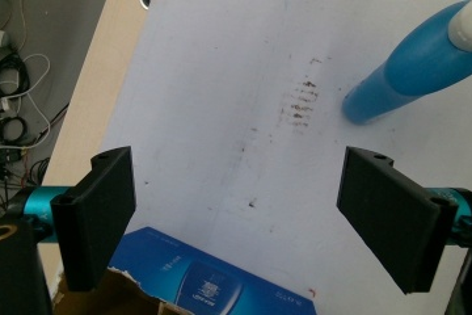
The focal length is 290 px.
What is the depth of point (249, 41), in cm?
40.4
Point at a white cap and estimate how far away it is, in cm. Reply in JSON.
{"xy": [470, 22], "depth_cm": 18.7}
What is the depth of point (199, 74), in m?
0.415
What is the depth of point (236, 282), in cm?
33.6
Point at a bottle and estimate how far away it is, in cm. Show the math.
Pixel: (442, 53)
Edge pixels: (405, 38), (436, 90)
Size in the image = √((436 − 405)² + (90 − 38)²) = 61 px
True size ≈ 4.7 cm
Distance from the camera = focal length × true size ÷ size in the image = 290 × 4.7 ÷ 61 = 22.3 cm
